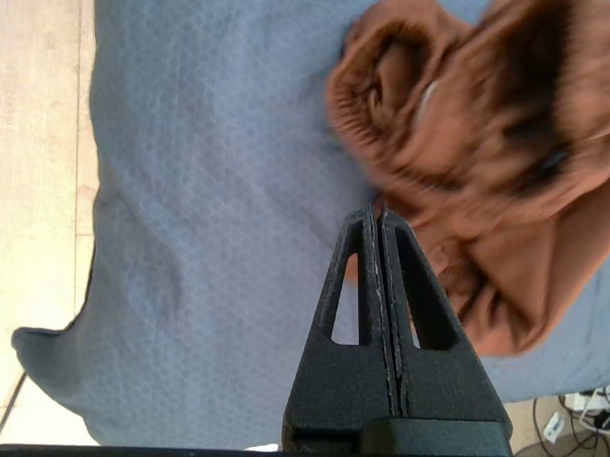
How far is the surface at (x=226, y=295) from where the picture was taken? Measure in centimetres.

27.4 centimetres from the camera.

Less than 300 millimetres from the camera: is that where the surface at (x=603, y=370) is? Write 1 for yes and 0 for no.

0

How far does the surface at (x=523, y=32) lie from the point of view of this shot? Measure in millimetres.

198 millimetres or so.

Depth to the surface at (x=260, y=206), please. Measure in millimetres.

272 millimetres or so.

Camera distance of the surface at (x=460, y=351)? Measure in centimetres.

Roughly 8.0 centimetres from the viewpoint.

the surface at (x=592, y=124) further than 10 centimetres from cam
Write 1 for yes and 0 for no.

1

